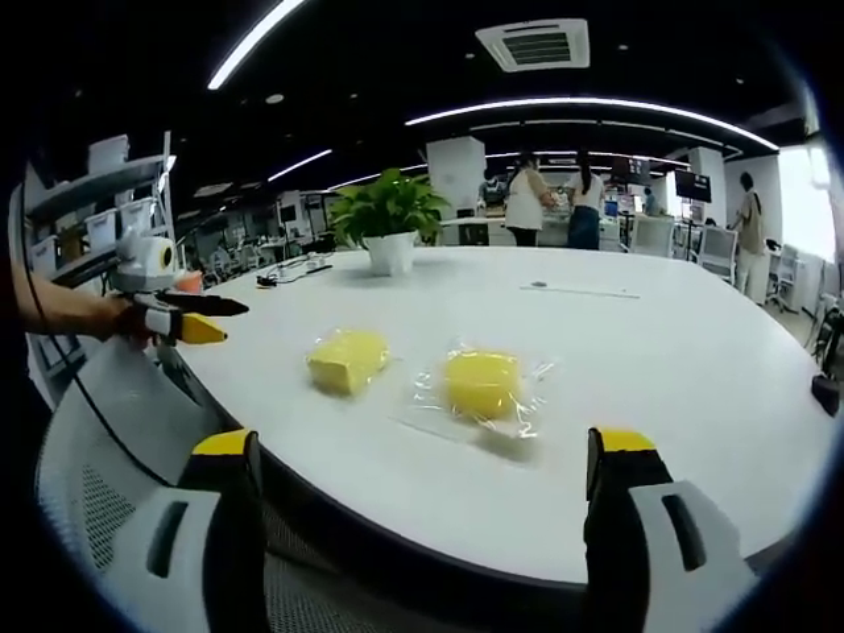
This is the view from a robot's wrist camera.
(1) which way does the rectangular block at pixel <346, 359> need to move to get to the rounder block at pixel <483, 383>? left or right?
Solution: Right
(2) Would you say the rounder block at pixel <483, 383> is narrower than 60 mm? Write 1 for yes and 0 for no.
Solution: 0
